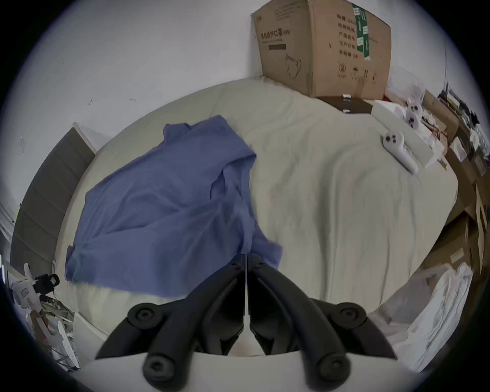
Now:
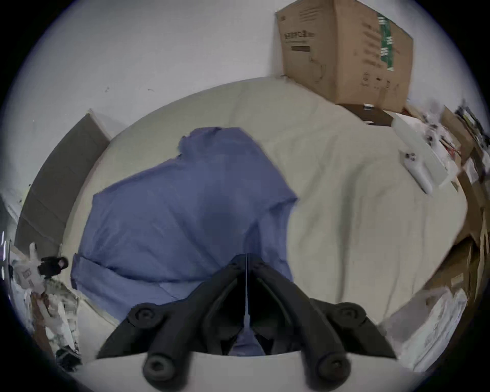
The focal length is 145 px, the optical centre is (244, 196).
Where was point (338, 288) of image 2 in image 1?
[322, 274]
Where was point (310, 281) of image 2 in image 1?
[292, 268]
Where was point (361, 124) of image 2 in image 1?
[339, 113]
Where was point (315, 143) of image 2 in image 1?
[290, 134]
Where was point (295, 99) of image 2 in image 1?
[272, 96]
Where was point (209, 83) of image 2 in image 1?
[190, 87]
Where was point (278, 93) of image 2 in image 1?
[256, 91]
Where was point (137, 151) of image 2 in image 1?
[122, 159]
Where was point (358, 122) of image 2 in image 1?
[336, 112]
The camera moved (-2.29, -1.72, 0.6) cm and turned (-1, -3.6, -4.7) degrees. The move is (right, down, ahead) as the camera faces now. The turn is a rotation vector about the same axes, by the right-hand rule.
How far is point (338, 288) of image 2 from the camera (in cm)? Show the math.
In image 1: (322, 274)
Lens distortion: too large to triangulate
Estimated depth: about 13.8 cm
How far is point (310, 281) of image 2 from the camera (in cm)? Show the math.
In image 1: (292, 268)
Lens distortion: too large to triangulate
Estimated depth: about 15.4 cm
